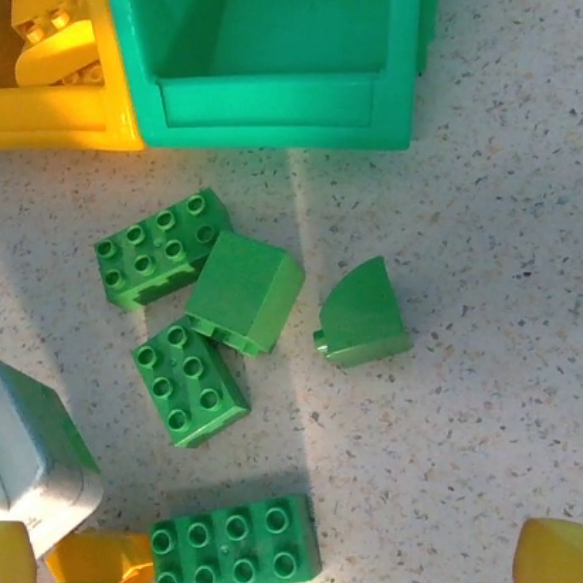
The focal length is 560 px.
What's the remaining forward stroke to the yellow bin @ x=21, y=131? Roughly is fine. ~225 millimeters
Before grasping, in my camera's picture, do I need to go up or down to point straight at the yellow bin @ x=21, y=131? up
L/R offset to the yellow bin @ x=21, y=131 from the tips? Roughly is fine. 123 millimeters left
